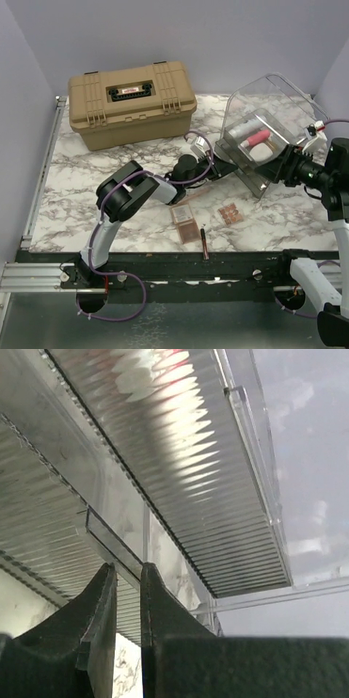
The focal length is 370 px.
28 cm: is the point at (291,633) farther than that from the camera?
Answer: Yes.
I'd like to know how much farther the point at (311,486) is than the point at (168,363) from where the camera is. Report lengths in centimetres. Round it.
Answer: From the camera, the point at (311,486) is more distant than the point at (168,363) by 42 cm.
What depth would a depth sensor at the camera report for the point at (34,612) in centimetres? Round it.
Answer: Relative to the camera, the point at (34,612) sits at a depth of 24 cm.
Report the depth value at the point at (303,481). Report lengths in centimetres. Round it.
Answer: The distance from the camera to the point at (303,481) is 54 cm.
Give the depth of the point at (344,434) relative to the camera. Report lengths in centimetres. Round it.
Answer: The camera's distance to the point at (344,434) comes out to 48 cm.
